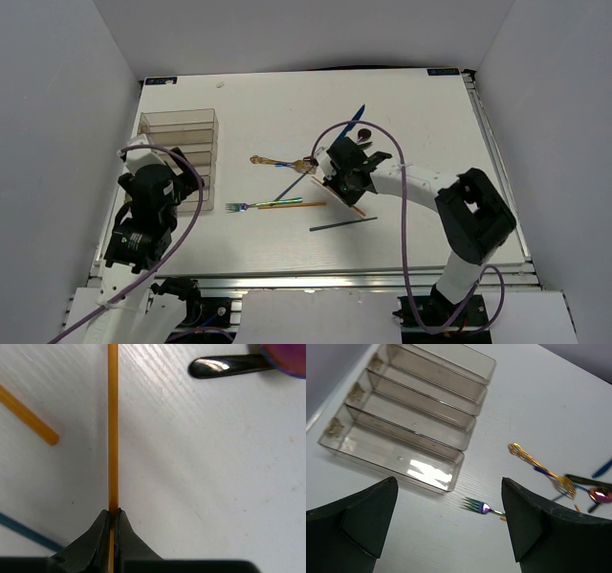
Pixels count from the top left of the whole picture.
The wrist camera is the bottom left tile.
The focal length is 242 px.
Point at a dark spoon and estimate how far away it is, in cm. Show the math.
Location: (228, 365)
Endpoints: (230, 355), (232, 375)
Apparent size = √((232 - 230)² + (375 - 355)²) = 20 px
Real size ≈ 1.0 cm
Depth = focal length · real size / apparent size = 242 · 1.0 / 20 = 12.1 cm
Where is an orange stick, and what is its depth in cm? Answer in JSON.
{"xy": [111, 429], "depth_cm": 14.2}
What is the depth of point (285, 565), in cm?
21.3
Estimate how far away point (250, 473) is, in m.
0.17
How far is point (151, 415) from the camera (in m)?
0.14
